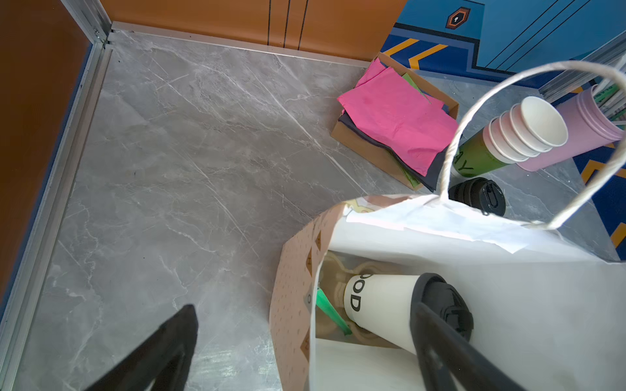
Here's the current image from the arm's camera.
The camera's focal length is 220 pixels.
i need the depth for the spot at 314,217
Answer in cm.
39 cm
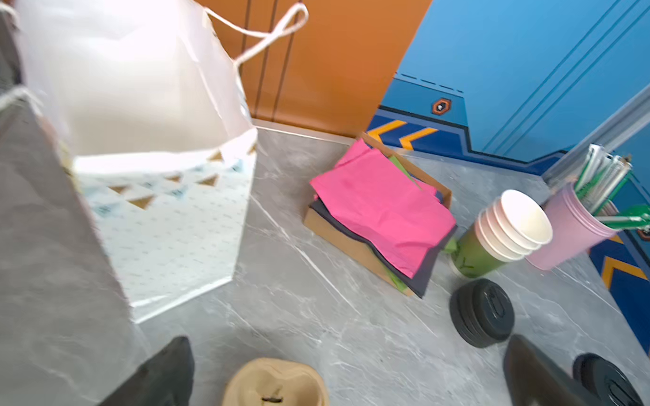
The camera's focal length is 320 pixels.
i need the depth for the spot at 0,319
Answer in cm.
36 cm
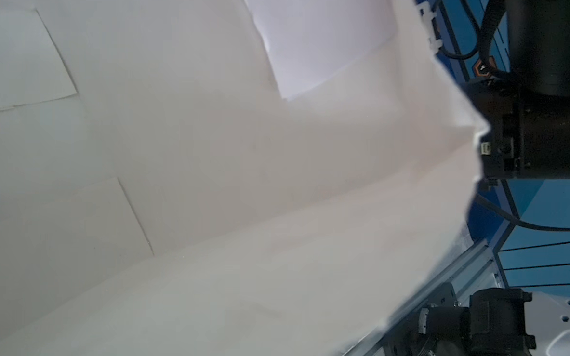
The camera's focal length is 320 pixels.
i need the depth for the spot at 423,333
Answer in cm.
44 cm
